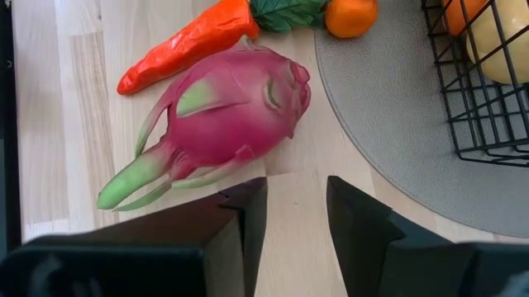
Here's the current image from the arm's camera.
To avoid the dragon fruit @ x=235, y=101, the gripper should sidestep right.
Out of the basket @ x=483, y=130 and the carrot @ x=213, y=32, the one positioned closer to the gripper's fingertips is the carrot.
the on-screen vertical direction for getting the dragon fruit @ x=235, y=101 to the carrot is up
the depth move for the basket @ x=483, y=130 to reach the dragon fruit @ x=235, y=101, relative to the camera, is closer
